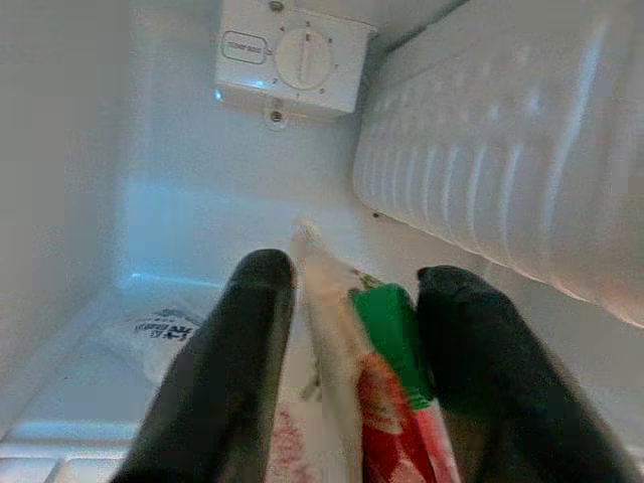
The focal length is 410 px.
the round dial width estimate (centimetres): 2.9
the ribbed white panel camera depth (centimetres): 12.1
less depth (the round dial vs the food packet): food packet
